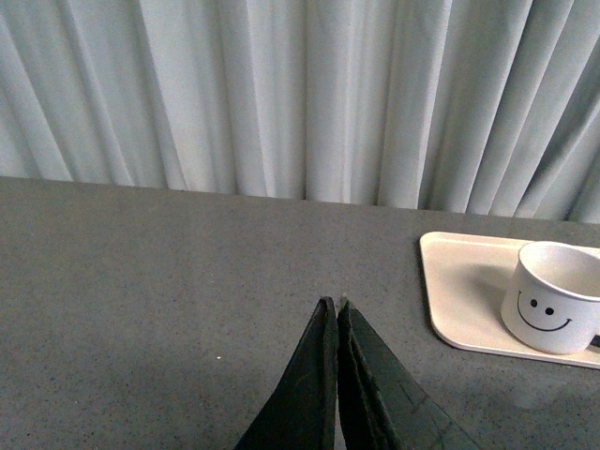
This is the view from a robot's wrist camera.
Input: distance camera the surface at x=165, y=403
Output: 33.4 centimetres
